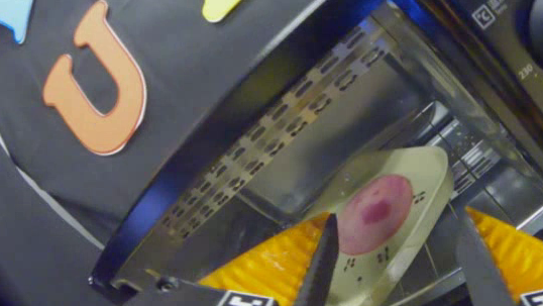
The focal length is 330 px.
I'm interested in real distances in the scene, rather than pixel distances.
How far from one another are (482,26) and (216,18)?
54.0 centimetres

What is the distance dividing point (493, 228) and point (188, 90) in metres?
0.584

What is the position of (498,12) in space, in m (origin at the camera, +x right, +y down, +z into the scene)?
(0.067, -0.048, 0.071)

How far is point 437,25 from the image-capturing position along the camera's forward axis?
0.083 m

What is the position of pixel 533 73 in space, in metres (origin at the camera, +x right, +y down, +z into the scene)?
(0.086, -0.027, 0.078)

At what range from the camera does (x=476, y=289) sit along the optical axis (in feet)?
0.300

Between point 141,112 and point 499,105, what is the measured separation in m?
0.665

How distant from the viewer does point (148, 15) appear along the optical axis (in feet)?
1.830

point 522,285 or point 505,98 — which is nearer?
point 522,285

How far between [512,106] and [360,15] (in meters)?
0.067

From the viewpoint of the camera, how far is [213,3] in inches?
20.65

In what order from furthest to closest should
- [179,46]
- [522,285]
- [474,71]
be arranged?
[179,46] > [474,71] > [522,285]

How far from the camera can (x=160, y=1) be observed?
1.777 feet

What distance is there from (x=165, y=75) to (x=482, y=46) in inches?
23.91

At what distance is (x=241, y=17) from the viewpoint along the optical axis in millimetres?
527

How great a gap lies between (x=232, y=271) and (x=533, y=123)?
0.122 metres

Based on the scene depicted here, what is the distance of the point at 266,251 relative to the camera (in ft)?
0.371

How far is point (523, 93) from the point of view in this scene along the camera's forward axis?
8.3 cm

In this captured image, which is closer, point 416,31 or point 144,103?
point 416,31

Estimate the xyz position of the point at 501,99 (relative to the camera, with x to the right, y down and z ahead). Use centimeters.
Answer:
(7.9, -1.9, 9.1)

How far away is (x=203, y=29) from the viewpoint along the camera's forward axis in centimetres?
55.0

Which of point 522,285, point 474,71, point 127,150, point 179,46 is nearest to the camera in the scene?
point 522,285

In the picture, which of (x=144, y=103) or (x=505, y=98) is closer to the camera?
(x=505, y=98)
